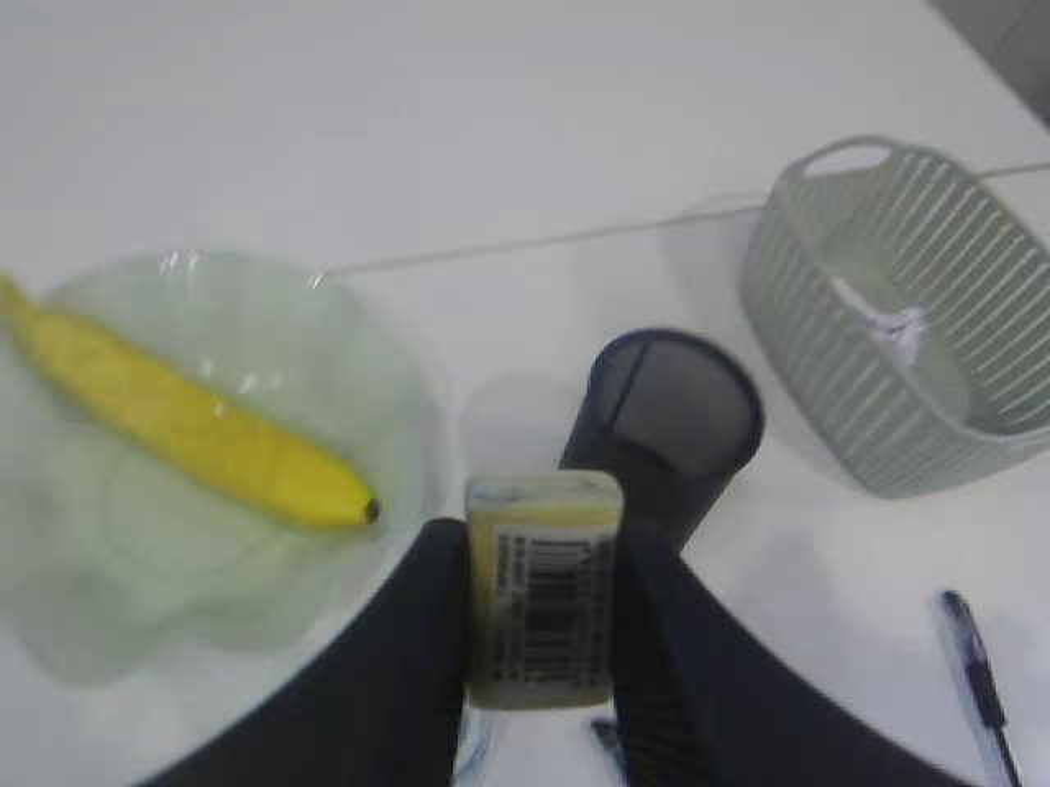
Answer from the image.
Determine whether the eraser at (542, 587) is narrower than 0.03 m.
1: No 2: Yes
2: Yes
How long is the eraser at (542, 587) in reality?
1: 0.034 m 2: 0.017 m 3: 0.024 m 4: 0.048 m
1: 0.034 m
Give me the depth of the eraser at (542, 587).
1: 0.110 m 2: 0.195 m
1: 0.110 m
